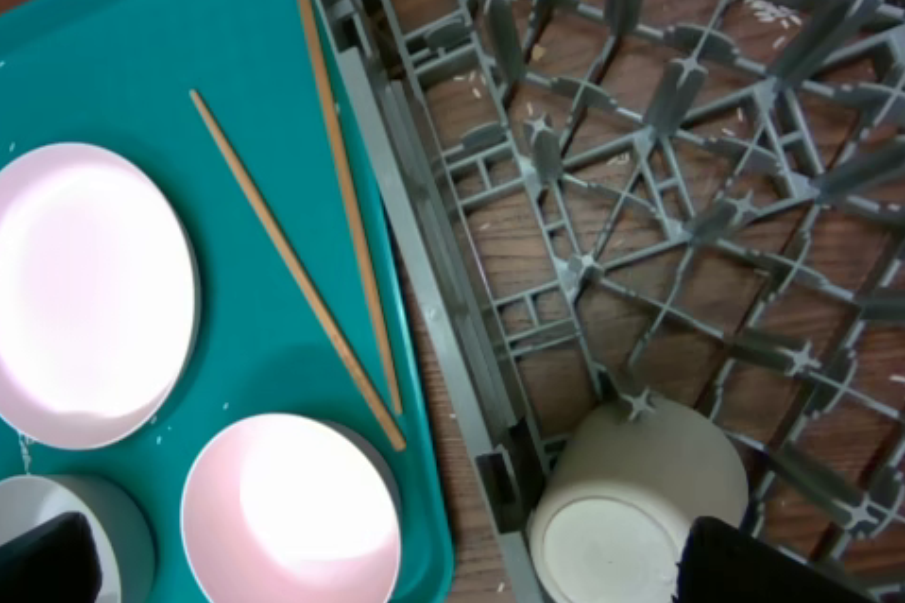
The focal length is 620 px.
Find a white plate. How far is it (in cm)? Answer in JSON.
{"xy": [74, 286], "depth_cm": 39.3}
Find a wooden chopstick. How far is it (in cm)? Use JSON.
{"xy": [367, 273], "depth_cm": 33.2}
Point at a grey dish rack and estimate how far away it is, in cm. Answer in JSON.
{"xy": [902, 31], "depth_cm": 24.8}
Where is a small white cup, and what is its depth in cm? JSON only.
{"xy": [648, 471], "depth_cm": 19.7}
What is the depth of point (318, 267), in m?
0.345
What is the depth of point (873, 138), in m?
0.254
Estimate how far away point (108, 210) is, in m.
0.381
